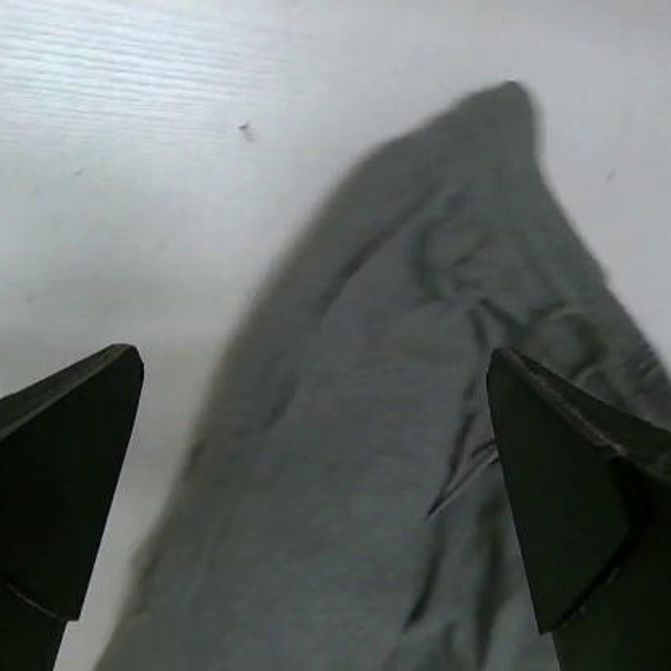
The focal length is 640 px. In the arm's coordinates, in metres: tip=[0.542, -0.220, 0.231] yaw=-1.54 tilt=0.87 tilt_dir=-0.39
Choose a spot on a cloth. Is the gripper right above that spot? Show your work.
Cloth: pixel (337, 534)
Where the gripper would land: (158, 279)
Gap right in the image: about 0.106 m
Gap up in the image: about -0.167 m
Image right, in the arm's axes = (cos(yaw), sin(yaw)) = (cos(-1.54), sin(-1.54)) = (0.031, -1.000)
Image up, in the arm's axes = (-sin(yaw), cos(yaw)) = (1.000, 0.031)
Move = gap right * image right + gap up * image up = 0.106 * (0.031, -1.000) + (-0.167) * (1.000, 0.031) = (-0.164, -0.111) m
Goal = tip + move = (0.542, -0.220) + (-0.164, -0.111) = (0.378, -0.331) m
Distance to move = sqrt((-0.164)^2 + (-0.111)^2) = 0.198 m
Lined up (within 0.02 m)? 0.198 >= 0.02, so no
